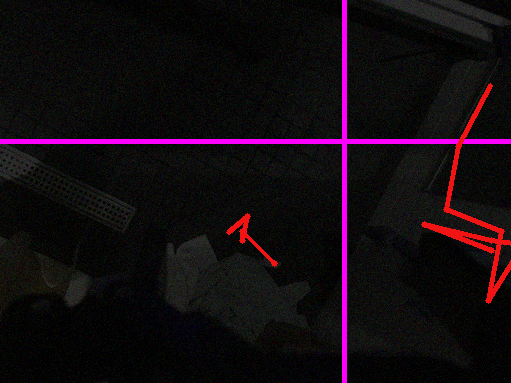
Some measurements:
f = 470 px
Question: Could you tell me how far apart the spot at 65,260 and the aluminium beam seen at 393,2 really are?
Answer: 1.00 meters.

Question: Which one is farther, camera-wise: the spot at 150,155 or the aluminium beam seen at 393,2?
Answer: The spot at 150,155.

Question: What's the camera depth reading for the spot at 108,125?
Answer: 1.20 meters.

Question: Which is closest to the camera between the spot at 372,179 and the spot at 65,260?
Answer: The spot at 65,260.

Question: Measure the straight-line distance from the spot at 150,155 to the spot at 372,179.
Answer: 0.66 meters.

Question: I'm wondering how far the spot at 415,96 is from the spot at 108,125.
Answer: 0.90 meters.

